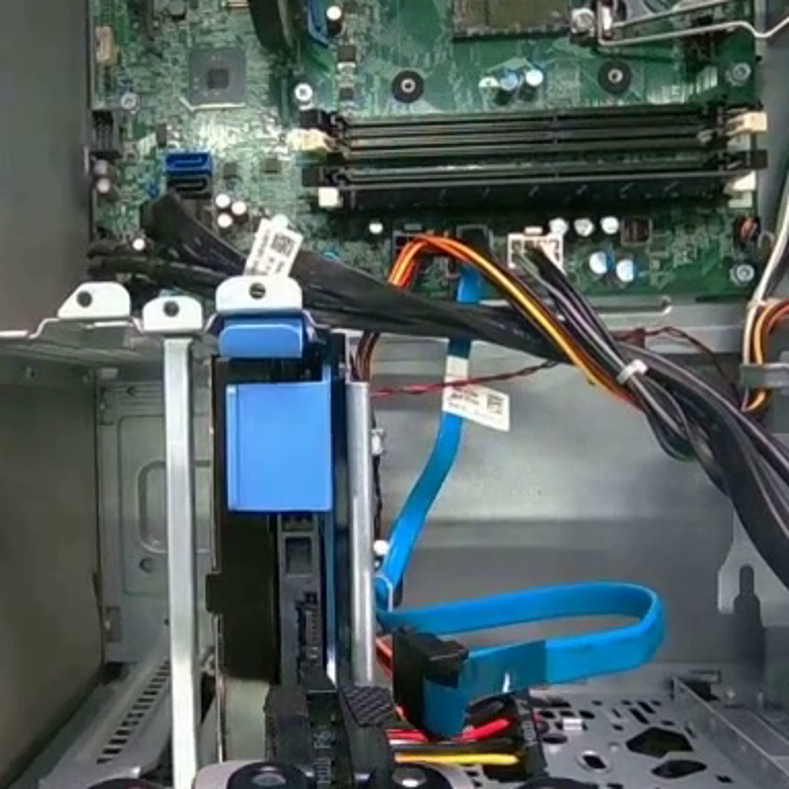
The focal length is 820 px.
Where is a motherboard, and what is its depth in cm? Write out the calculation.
Pixel: (374, 77)
Opposite edges: (93, 102), (757, 102)
Size in the image = 757 − 93 = 664 px
Actual size ≈ 24.3 cm
Depth = focal length × actual size / size in the image = 820 × 24.3 / 664 = 30.0 cm
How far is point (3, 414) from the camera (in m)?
0.229
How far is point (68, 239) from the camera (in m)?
0.276
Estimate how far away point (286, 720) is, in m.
0.143
